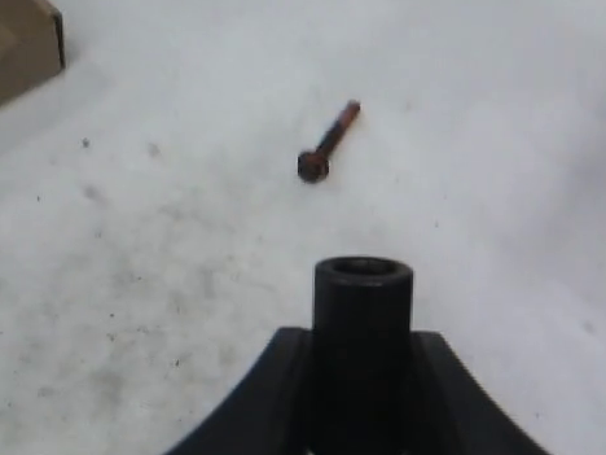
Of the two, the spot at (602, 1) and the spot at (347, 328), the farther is the spot at (602, 1).
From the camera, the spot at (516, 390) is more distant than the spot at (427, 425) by 24 cm.
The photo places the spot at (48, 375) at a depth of 30 cm.
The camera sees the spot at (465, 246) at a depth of 37 cm.
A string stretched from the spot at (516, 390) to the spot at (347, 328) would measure 25 cm.
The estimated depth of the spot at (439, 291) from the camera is 35 cm.
